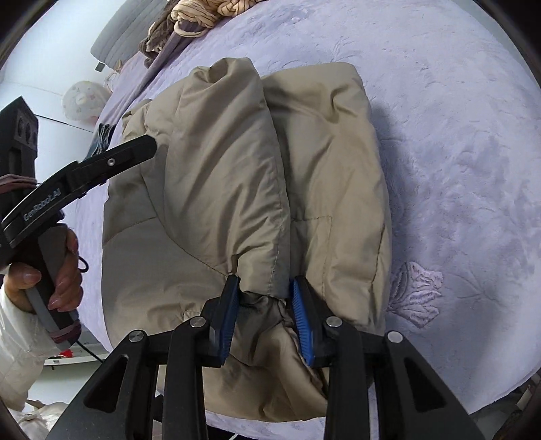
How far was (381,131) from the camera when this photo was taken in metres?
0.143

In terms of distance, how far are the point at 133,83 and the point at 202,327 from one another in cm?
110.8

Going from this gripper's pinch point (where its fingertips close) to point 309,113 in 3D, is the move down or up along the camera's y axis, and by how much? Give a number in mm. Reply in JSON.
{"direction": "up", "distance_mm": 119}

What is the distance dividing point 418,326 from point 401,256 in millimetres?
60

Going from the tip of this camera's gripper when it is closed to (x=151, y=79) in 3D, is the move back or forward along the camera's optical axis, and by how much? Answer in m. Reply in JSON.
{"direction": "forward", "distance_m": 0.394}

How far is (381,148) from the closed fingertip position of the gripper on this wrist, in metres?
0.143

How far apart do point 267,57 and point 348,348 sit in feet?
1.115

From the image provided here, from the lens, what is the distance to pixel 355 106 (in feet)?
0.337

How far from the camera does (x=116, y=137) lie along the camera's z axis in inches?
22.85

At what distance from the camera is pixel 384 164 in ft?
0.461

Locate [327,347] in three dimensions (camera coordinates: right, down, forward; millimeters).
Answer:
(23, 42, 65)

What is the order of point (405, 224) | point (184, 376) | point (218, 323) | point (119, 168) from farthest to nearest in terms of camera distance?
1. point (405, 224)
2. point (119, 168)
3. point (218, 323)
4. point (184, 376)

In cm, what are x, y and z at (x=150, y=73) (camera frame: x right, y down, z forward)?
(-40.2, -56.2, 49.3)

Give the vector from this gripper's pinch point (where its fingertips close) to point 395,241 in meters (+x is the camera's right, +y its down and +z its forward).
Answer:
(0.095, -0.029, 0.001)

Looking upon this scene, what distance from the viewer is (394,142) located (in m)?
0.137

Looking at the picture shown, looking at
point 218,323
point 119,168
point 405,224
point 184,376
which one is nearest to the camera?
point 184,376

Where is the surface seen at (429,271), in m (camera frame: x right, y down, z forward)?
(0.117, 0.028, 0.111)

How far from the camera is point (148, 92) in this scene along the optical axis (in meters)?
0.501

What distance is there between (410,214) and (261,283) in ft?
0.387

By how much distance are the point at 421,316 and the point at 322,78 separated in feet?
0.620

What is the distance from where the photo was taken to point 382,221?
0.094 m

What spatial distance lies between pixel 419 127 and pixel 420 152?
26 millimetres

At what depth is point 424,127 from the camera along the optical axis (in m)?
0.121

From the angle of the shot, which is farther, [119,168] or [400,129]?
[400,129]

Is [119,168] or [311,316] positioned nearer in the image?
[311,316]

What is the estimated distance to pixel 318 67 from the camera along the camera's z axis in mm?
115
